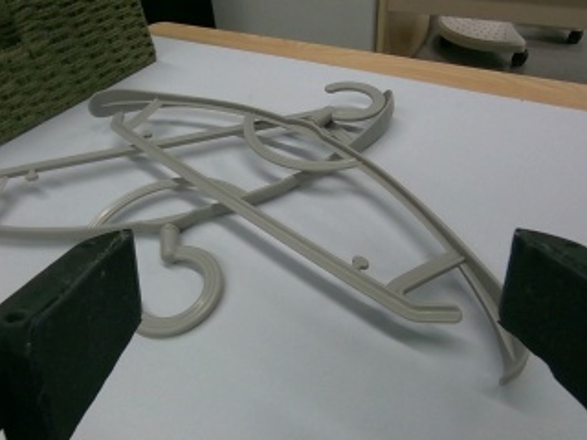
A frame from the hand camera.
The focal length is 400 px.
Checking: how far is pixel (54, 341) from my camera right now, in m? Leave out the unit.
0.060
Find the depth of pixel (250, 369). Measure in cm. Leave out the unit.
21.2
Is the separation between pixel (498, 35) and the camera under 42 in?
No
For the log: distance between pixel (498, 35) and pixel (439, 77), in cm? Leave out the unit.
150.8
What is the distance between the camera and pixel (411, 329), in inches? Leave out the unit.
8.7
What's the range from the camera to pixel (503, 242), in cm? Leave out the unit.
25.9
